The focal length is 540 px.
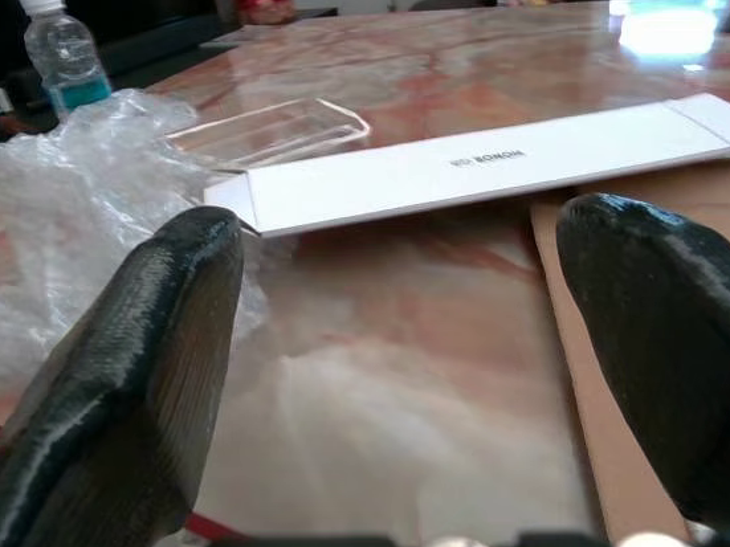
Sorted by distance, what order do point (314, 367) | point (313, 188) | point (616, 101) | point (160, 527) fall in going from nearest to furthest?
point (160, 527)
point (314, 367)
point (313, 188)
point (616, 101)

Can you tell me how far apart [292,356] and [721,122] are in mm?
267

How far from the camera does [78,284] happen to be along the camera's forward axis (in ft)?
0.731

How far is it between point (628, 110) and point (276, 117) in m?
0.294

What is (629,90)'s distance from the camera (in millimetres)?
454

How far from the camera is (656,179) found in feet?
0.990

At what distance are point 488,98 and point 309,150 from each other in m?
0.179

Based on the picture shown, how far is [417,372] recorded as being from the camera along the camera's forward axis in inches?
8.35

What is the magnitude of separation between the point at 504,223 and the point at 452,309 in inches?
3.10

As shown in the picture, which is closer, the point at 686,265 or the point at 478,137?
the point at 686,265

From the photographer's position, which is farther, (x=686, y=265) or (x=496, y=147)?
(x=496, y=147)

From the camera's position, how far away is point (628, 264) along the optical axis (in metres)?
0.078

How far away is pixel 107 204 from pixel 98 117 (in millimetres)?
53

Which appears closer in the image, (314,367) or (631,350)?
(631,350)

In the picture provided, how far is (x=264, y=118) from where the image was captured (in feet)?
1.608

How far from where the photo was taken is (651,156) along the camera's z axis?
0.281 meters

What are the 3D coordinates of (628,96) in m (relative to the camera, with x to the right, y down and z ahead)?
(0.214, -0.144, 0.442)

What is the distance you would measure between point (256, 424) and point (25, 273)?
126 mm

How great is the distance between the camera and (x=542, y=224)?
10.84 inches

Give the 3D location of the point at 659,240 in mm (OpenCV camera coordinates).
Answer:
(39, -4, 72)

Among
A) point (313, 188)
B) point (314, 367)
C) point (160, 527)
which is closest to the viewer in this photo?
point (160, 527)

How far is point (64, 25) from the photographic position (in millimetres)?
421

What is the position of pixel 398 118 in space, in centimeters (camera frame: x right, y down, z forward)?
(2.7, -13.1, 45.5)
